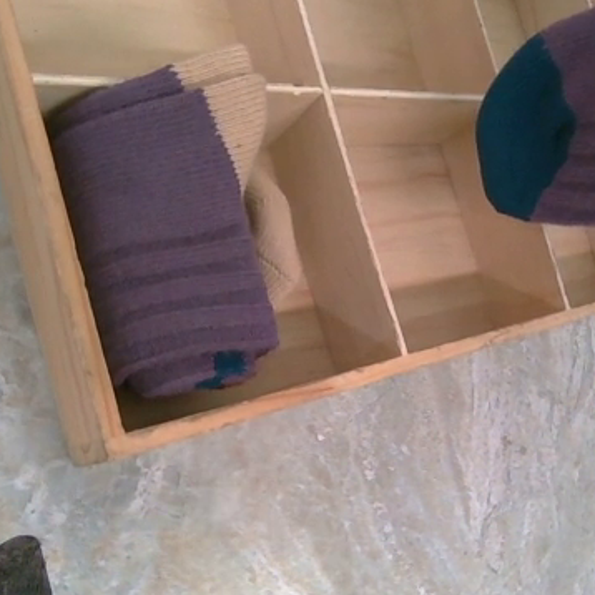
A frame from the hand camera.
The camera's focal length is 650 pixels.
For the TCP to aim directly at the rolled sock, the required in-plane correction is 61 mm to the left and 8 mm up.
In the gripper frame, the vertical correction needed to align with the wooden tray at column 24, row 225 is 13 mm up.
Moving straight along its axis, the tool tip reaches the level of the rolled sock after 125 mm.
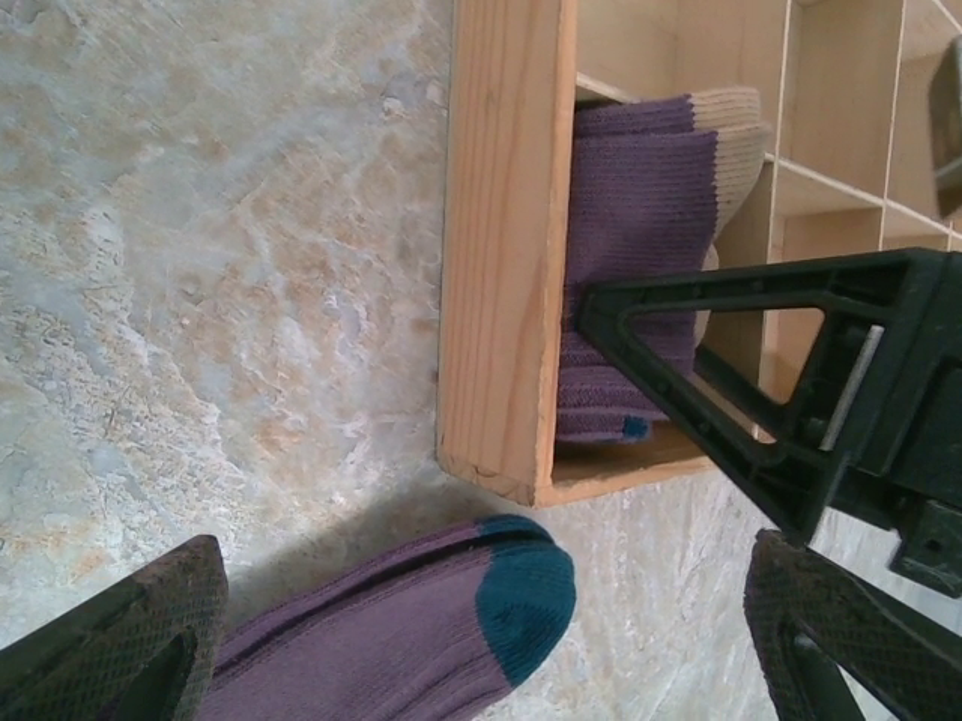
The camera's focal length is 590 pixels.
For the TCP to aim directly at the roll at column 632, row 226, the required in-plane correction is 41 mm to the right and 31 mm up.
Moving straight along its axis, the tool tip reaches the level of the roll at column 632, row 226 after 95 mm.
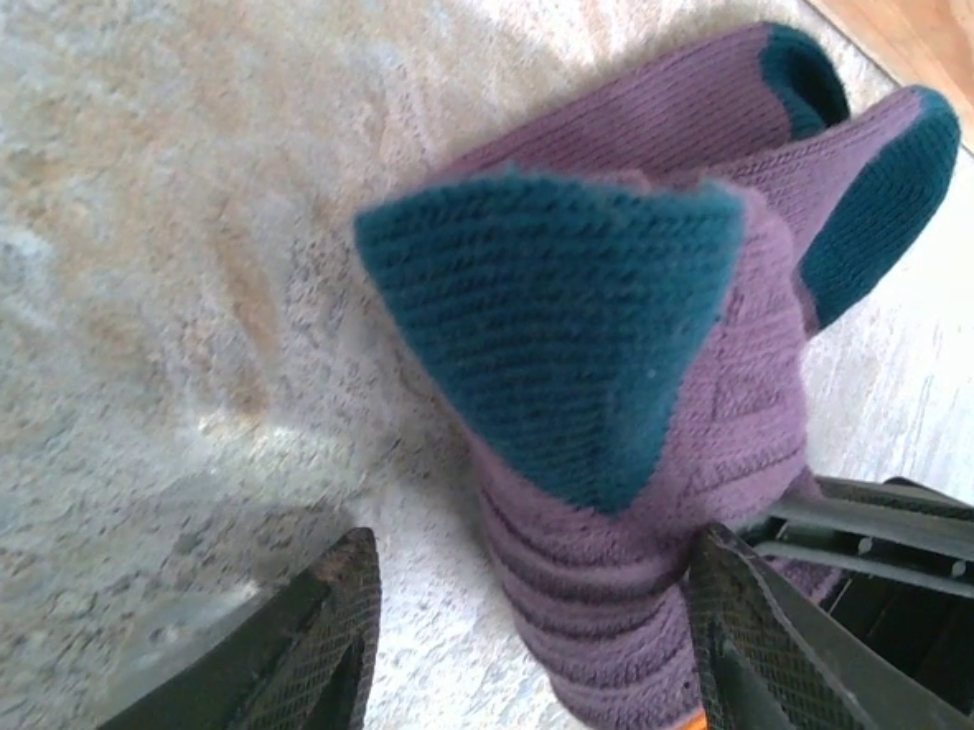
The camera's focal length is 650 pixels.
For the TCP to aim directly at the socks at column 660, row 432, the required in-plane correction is 18 mm to the right and 18 mm up.
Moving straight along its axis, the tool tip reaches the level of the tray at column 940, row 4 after 110 mm.
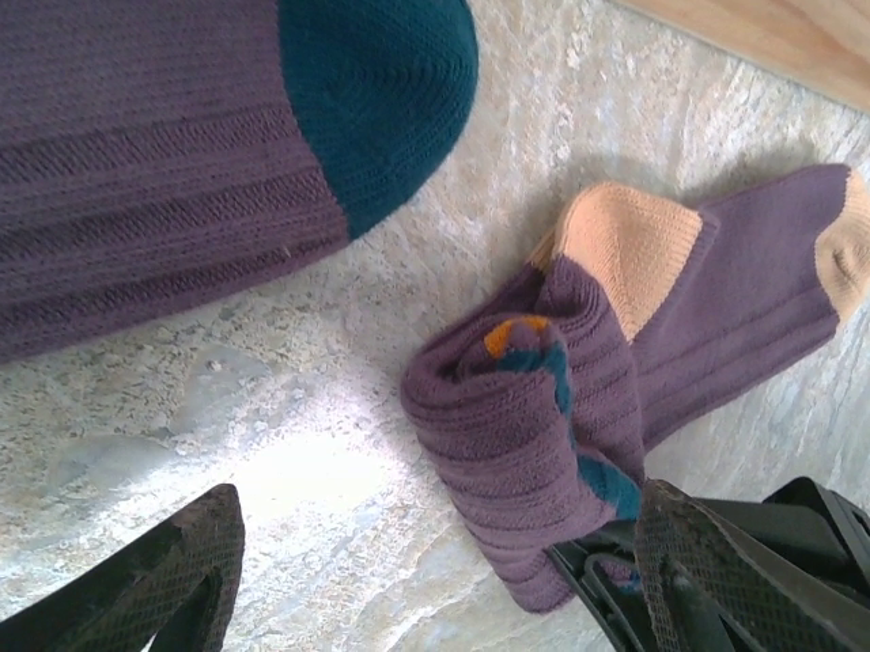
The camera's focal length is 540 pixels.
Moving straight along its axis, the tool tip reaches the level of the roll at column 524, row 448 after 26 mm.
